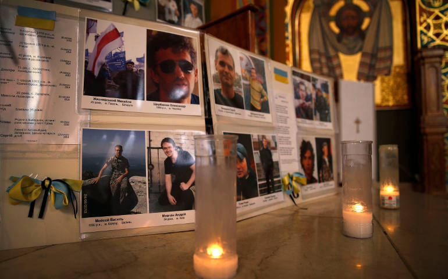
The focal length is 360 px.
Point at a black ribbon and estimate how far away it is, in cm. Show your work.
Position in the image: (46, 196)
Endpoints: (29, 204), (73, 193)
Size in pixels = √((73 − 29)² + (204 − 193)²) = 45 px
Actual size ≈ 8.6 cm
Distance from the camera = focal length × actual size ÷ size in pixels = 360 × 8.6 ÷ 45 = 68.8 cm
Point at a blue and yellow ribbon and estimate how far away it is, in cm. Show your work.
Position in the image: (48, 185)
Endpoints: (6, 190), (80, 190)
Size in pixels = 80 − 6 = 74 px
Actual size ≈ 13.7 cm
Distance from the camera = focal length × actual size ÷ size in pixels = 360 × 13.7 ÷ 74 = 66.6 cm
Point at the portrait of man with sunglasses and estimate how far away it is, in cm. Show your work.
Position in the image: (171, 68)
Endpoints: (164, 32), (179, 102)
Size in pixels = √((179 − 164)² + (102 − 32)²) = 72 px
Actual size ≈ 16.6 cm
Distance from the camera = focal length × actual size ÷ size in pixels = 360 × 16.6 ÷ 72 = 83.0 cm
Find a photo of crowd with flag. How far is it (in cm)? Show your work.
Position in the image: (113, 54)
Endpoints: (100, 20), (137, 99)
Size in pixels = √((137 − 100)² + (99 − 20)²) = 87 px
Actual size ≈ 18.5 cm
Distance from the camera = focal length × actual size ÷ size in pixels = 360 × 18.5 ÷ 87 = 76.6 cm
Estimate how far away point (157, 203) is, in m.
0.755
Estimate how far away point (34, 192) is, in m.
0.659
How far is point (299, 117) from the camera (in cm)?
115.7
